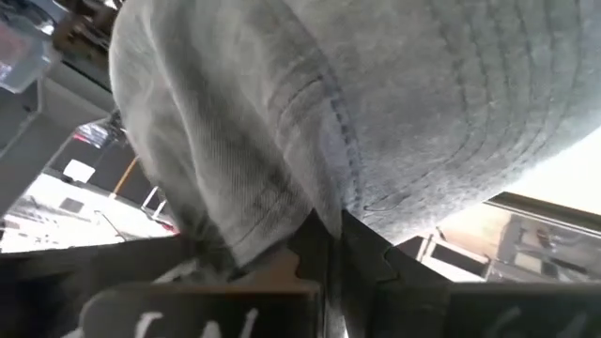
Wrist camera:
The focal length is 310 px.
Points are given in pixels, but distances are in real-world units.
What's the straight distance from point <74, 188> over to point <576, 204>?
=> 531.4 cm
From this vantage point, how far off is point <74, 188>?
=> 428.2 cm
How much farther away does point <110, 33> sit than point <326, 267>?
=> 26.9 cm
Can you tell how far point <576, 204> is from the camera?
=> 34.8 cm
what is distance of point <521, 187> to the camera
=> 37.6 cm
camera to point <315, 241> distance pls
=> 7.9 cm
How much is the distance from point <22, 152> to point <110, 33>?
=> 15.9 cm
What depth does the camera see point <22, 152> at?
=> 31.9 cm
